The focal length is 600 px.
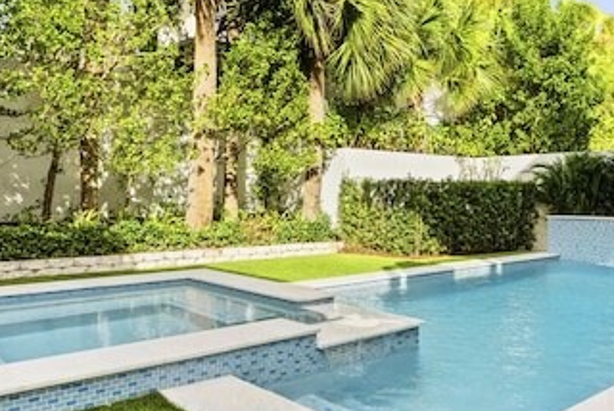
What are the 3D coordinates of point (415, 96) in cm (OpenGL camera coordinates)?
(306, 302, -1636)

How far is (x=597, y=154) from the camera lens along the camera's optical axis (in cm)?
1299

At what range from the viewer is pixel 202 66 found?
11.3 meters

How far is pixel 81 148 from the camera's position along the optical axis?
36.8 ft

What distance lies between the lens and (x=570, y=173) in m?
13.1

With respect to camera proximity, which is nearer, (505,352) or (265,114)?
(505,352)

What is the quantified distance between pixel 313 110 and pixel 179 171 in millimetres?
3212

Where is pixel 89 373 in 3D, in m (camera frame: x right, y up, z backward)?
(-1.42, -1.11, -4.10)

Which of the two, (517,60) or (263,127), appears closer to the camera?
(263,127)

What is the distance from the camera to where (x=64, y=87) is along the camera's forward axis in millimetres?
9752

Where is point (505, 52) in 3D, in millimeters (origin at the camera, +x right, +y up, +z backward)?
(6098, 4661, -17705)

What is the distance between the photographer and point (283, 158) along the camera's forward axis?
1290cm

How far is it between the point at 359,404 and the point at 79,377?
6.86 ft

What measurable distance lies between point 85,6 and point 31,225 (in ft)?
12.0

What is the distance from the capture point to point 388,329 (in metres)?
5.93

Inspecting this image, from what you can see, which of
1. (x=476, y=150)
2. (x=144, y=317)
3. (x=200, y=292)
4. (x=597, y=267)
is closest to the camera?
(x=144, y=317)

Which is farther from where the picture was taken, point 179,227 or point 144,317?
point 179,227

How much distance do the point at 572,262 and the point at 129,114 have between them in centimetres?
948

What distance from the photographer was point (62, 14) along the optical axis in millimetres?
9656

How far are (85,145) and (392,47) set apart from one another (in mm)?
6538

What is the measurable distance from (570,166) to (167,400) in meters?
11.5

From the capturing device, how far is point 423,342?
21.0 ft

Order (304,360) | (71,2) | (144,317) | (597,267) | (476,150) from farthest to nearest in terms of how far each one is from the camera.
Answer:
(476,150)
(597,267)
(71,2)
(144,317)
(304,360)
